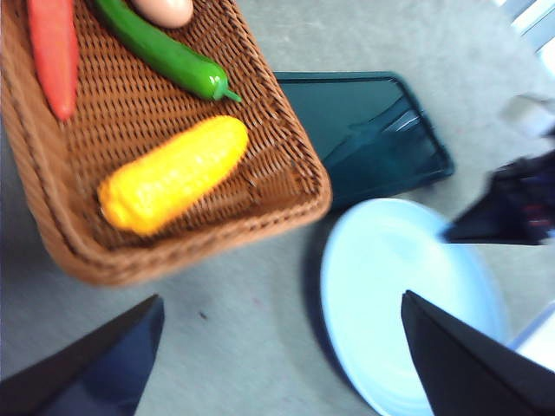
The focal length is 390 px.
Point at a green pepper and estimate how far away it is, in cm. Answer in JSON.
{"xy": [193, 71], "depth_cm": 32.6}
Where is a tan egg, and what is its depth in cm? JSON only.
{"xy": [166, 13], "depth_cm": 34.7}
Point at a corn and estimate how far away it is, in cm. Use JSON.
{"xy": [153, 188], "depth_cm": 24.3}
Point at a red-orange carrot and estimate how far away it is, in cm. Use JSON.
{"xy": [50, 16], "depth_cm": 27.7}
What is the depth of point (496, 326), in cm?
40.6
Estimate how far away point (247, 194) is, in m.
0.334
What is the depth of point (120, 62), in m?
0.333
